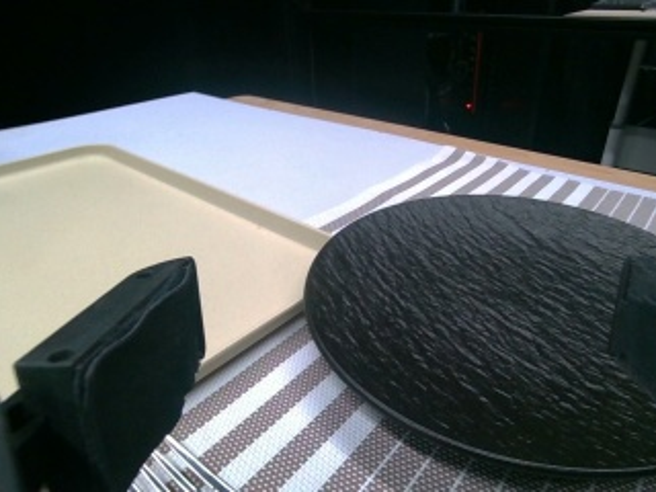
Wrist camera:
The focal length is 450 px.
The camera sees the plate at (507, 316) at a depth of 8.4 inches.
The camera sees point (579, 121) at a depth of 61.7 inches.
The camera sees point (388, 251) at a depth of 10.3 inches.
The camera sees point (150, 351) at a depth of 2.9 inches.
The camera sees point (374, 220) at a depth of 11.2 inches.
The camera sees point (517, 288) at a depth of 9.2 inches.
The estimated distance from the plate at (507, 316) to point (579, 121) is 65.6 inches.
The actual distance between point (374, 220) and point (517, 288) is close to 3.8 inches.
